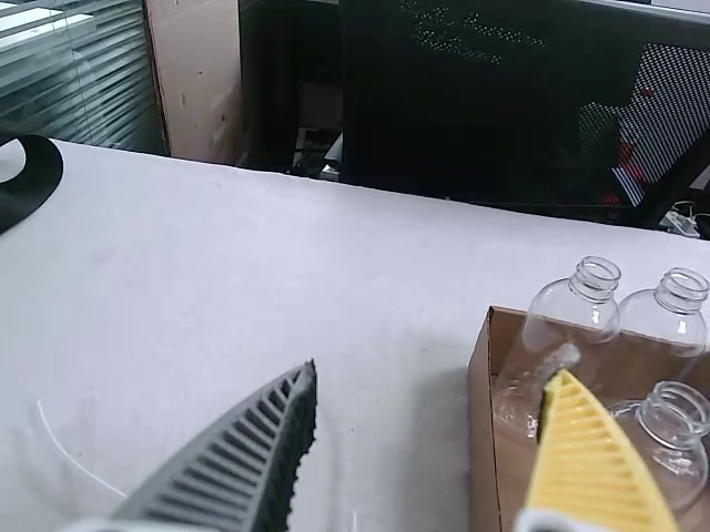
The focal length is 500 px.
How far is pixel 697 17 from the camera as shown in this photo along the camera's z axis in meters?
0.541

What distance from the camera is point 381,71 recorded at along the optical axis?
2.094 feet

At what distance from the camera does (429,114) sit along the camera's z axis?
0.665 m

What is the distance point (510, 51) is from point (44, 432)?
594 millimetres

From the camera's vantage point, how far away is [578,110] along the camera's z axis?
2.103 ft

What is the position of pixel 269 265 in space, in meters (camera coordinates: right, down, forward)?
(-0.078, -0.004, 0.460)

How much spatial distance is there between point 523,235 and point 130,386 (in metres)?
0.396

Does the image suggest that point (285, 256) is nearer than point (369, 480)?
No

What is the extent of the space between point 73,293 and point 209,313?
0.112 m

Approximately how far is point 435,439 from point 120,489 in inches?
7.52

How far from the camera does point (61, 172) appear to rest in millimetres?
543

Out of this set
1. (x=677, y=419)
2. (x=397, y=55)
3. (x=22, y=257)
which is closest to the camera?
(x=677, y=419)

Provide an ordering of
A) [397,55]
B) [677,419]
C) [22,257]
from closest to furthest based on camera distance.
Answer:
[677,419] → [22,257] → [397,55]

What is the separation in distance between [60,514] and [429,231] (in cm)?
38.9

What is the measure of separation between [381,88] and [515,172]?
0.222 metres

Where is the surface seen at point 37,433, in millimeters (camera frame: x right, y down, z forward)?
(-194, 100, 306)

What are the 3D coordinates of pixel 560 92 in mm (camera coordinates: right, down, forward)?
(257, -220, 625)

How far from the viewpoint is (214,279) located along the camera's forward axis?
43.7cm

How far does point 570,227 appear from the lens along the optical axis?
21.42 inches

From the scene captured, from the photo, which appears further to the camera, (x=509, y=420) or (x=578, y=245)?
(x=578, y=245)

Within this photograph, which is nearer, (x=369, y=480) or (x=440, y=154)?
(x=369, y=480)

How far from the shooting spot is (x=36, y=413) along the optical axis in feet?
1.039

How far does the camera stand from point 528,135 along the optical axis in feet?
2.196
